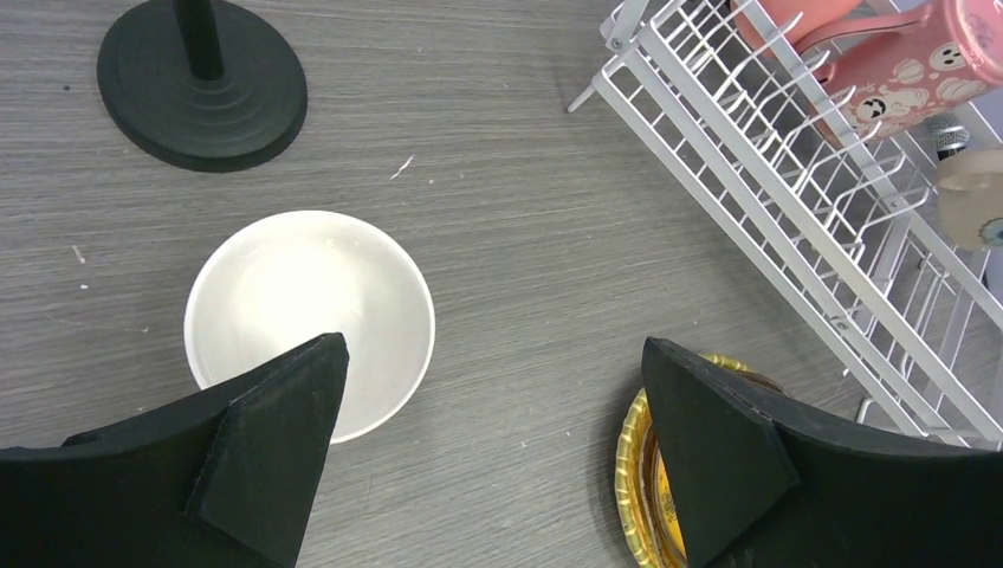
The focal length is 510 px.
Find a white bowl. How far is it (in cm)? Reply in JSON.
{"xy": [311, 275], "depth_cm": 29.2}
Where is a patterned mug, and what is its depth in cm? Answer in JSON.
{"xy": [920, 68], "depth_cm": 38.4}
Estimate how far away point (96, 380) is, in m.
0.257
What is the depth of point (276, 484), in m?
0.103
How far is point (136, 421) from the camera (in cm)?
8.3
